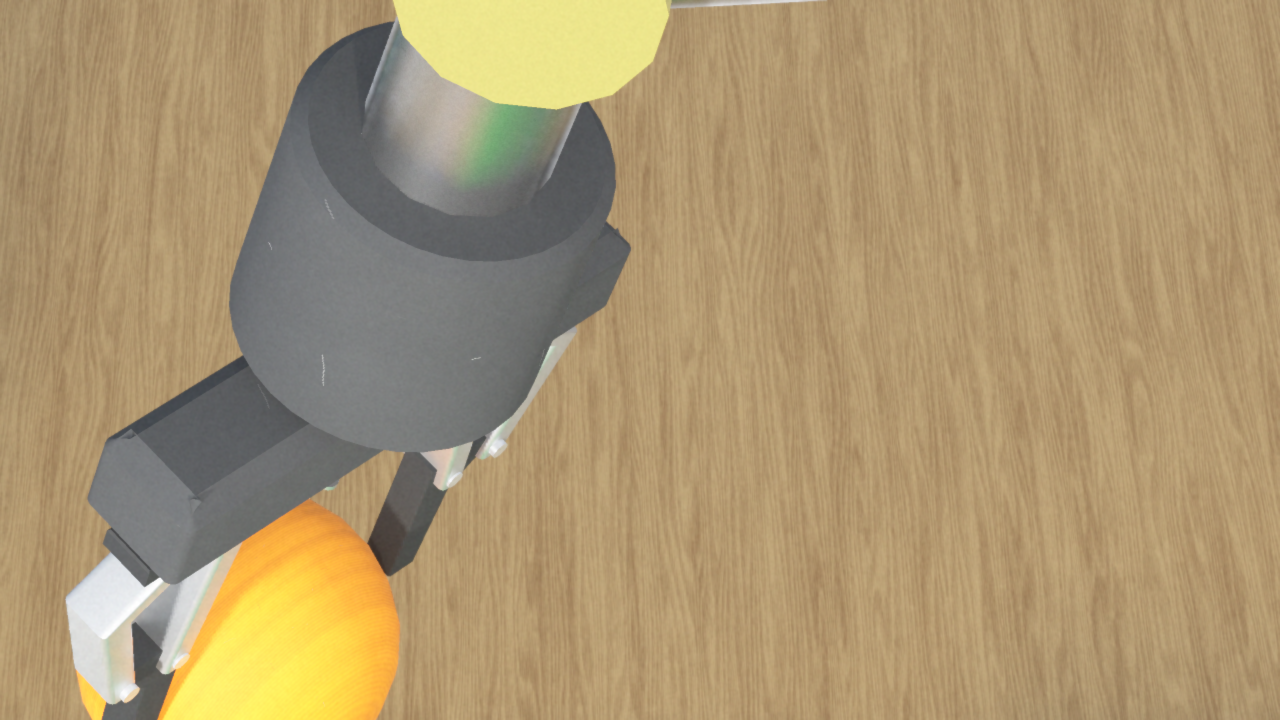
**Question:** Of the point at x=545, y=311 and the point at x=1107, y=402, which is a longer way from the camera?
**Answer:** The point at x=1107, y=402.

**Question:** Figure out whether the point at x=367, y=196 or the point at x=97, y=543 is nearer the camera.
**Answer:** The point at x=367, y=196.

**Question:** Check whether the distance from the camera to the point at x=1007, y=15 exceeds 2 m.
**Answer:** Yes.

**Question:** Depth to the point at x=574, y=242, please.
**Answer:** Around 0.90 m.

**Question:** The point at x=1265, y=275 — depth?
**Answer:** Around 2.88 m.

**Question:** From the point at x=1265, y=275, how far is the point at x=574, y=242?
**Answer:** Around 2.03 m.

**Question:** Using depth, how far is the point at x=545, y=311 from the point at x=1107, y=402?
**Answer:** Around 1.91 m.

